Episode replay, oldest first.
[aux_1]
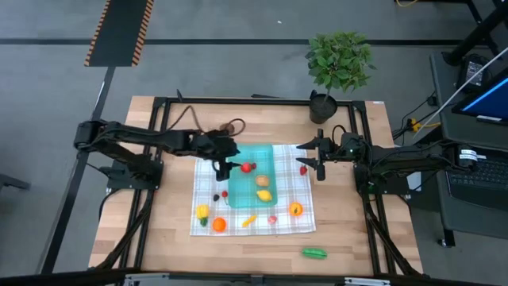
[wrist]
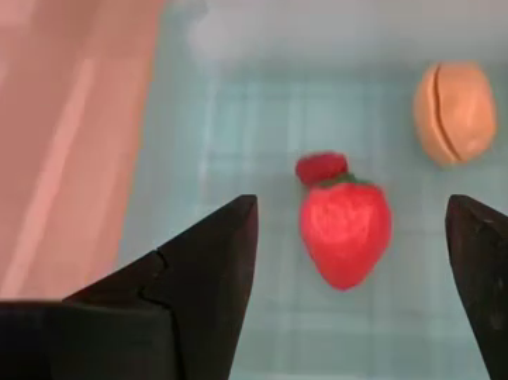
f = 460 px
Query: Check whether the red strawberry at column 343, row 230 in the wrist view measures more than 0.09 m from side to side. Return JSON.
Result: {"value": false}
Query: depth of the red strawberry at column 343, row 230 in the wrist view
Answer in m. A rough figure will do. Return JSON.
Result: {"value_m": 0.19}
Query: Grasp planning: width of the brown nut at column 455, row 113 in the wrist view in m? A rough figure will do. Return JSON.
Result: {"value_m": 0.04}
